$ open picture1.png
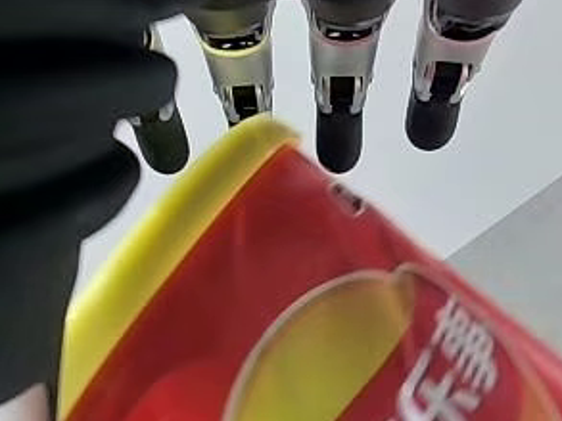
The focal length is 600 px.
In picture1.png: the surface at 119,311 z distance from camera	3 inches
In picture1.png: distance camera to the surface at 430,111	6 inches
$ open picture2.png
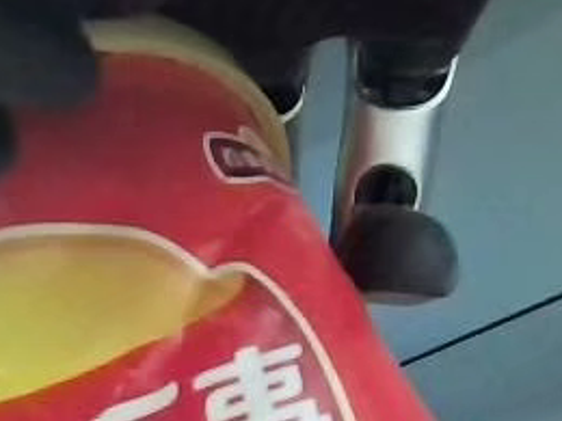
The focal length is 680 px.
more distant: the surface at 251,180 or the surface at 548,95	the surface at 548,95
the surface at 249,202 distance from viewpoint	3 inches
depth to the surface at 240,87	3 inches
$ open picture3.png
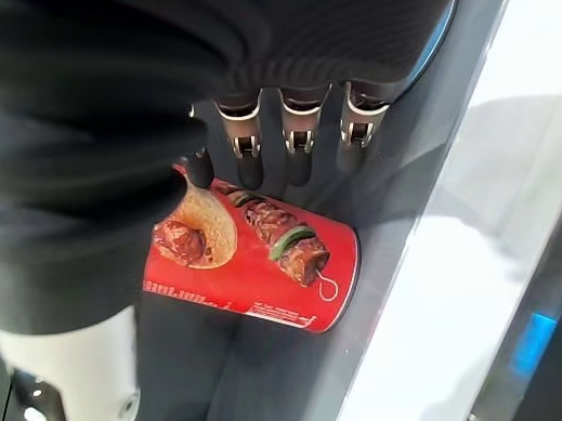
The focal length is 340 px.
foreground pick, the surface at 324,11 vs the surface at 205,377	the surface at 324,11
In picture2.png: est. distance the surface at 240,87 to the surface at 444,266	2 inches
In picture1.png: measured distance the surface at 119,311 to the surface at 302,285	1 inch
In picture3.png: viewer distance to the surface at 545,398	4 inches
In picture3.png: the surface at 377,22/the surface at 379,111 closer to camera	the surface at 377,22
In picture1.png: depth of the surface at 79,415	3 inches
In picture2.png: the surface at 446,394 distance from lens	11 inches
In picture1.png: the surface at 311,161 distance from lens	4 inches
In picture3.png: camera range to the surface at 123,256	2 inches
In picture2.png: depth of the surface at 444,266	5 inches
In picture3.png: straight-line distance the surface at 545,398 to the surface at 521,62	4 inches
